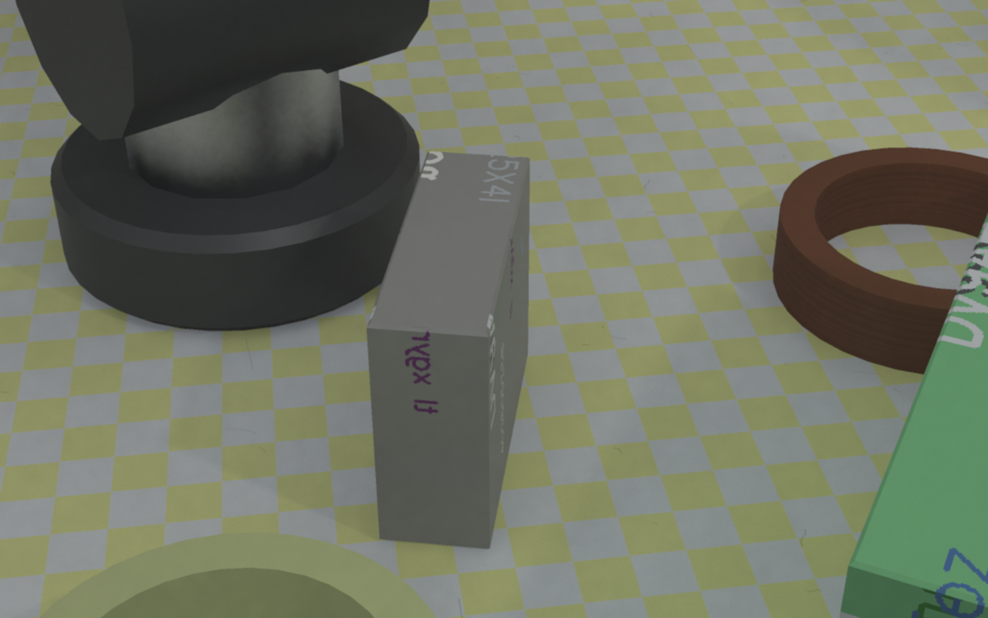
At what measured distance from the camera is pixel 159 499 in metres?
0.420

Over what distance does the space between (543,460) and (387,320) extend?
0.085m

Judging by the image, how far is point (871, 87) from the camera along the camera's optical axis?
0.619 metres

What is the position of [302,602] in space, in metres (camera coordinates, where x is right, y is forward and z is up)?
(-0.045, 0.367, -0.069)

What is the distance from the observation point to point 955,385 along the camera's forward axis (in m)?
0.301

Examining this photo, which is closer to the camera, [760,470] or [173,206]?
[760,470]

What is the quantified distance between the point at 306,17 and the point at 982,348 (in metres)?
0.225

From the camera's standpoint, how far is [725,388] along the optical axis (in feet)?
1.505

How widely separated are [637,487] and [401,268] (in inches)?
3.64

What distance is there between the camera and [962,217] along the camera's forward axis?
52.6cm

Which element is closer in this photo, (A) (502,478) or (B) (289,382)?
(A) (502,478)

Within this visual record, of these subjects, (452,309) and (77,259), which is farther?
(77,259)

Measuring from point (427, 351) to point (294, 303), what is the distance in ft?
0.393

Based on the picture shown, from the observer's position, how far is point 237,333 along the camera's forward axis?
0.483 meters

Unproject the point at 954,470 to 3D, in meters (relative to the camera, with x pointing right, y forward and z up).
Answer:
(0.083, 0.280, -0.029)

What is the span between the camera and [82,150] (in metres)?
0.507

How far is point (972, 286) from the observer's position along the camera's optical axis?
329 mm
